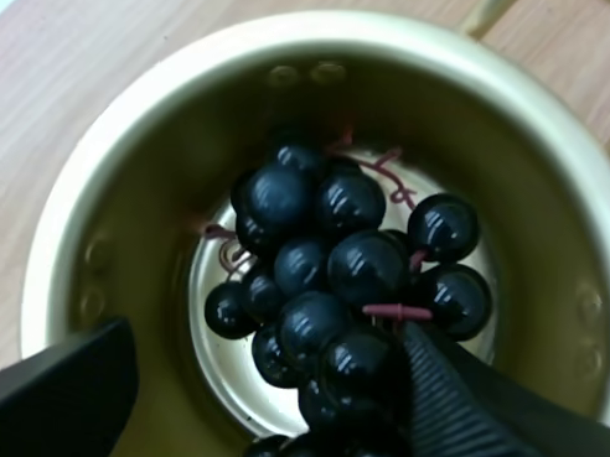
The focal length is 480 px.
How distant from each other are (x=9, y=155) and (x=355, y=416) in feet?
0.656

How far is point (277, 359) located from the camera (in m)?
0.132

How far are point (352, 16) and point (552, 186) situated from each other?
0.231 ft

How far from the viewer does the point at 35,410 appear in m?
0.081

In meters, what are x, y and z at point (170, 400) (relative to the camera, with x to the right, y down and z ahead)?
(-0.048, 0.062, 0.177)

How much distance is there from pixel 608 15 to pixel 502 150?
0.106 meters

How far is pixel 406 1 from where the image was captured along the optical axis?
20.0cm

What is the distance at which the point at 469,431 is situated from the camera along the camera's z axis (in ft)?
0.245

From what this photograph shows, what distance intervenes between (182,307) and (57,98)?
115 millimetres

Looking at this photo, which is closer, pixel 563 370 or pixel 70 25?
pixel 563 370

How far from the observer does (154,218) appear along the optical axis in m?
0.166

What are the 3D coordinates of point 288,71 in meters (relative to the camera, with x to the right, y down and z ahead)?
(-0.005, -0.046, 0.137)

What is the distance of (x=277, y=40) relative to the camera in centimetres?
13.1

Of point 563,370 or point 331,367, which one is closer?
point 331,367

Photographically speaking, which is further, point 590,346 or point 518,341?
point 518,341

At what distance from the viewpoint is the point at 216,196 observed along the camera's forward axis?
0.190m

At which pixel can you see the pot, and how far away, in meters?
[331, 37], 0.129 meters

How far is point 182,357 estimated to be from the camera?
0.192 m
